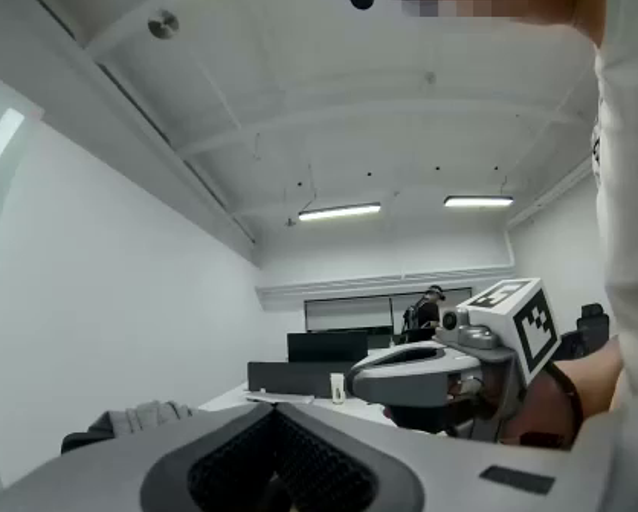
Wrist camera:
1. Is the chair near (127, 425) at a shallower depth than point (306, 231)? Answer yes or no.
yes
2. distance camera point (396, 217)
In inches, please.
about 208.4 inches
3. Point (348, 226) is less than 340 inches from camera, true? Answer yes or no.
yes
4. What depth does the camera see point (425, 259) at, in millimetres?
about 4937 millimetres
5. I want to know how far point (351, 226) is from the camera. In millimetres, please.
about 5400 millimetres
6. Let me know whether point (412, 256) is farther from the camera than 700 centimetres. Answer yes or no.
no
